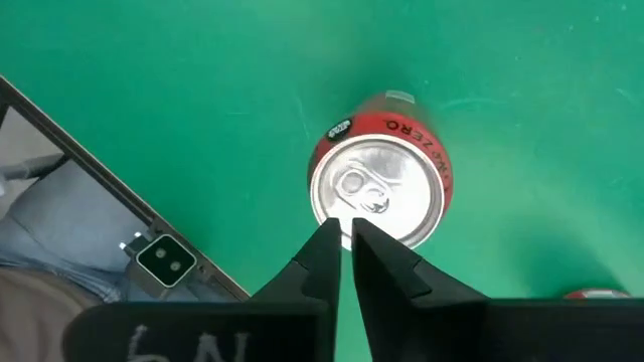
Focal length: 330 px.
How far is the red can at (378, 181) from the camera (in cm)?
13.7
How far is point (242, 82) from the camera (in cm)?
26.1
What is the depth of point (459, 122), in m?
0.23
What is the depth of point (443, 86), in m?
0.23
